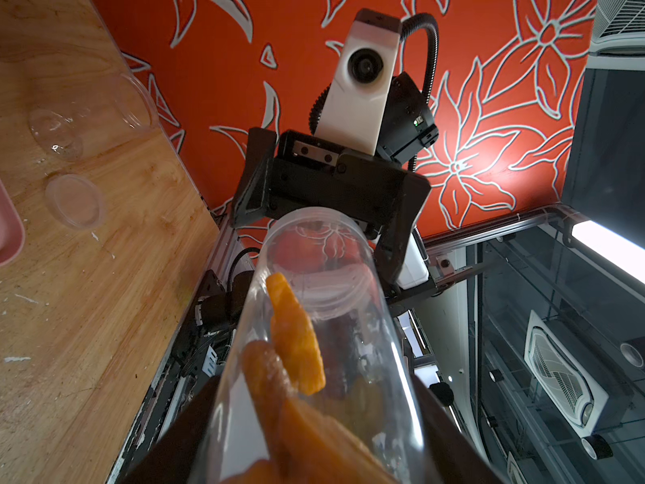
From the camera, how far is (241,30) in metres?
0.540

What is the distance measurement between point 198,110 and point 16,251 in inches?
18.95

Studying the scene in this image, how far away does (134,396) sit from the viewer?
0.336 metres

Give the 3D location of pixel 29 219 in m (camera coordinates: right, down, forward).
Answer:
(-0.308, -0.022, 0.267)

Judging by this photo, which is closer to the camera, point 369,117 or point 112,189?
point 369,117

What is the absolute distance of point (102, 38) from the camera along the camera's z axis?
43.8 cm

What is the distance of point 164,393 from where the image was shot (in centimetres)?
38.6

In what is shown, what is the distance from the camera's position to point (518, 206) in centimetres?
81.4

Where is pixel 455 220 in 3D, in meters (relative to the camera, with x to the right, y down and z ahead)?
(0.393, -0.063, 0.825)

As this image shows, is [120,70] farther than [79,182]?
Yes

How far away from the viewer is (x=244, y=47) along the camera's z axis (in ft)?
1.830

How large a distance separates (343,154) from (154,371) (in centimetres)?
38.7

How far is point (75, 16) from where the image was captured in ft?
1.290

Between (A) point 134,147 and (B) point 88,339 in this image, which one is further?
(A) point 134,147

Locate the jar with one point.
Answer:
[320, 318]

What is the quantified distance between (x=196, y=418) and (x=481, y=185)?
0.862 meters

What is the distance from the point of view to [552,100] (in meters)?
0.658

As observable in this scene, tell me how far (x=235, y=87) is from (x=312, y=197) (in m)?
0.517
